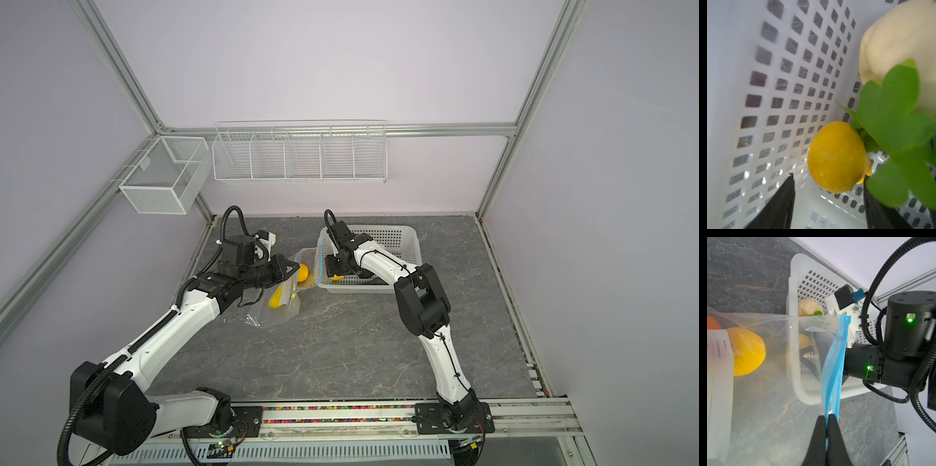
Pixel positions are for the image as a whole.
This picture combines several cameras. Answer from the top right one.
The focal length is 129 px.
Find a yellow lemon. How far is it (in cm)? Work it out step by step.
Location: (836, 156)
Opposite edges: (811, 177), (862, 140)
Span in the image = √((862 − 811)² + (177 − 140)²) = 63 px
Physical span ≈ 4.7 cm
Depth = focal length × physical span ÷ span in the image = 129 × 4.7 ÷ 63 = 9.6 cm
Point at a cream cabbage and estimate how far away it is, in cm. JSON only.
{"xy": [931, 49], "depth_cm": 5.5}
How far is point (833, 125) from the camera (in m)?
0.102
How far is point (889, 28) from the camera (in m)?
0.065
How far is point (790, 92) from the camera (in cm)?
8.2
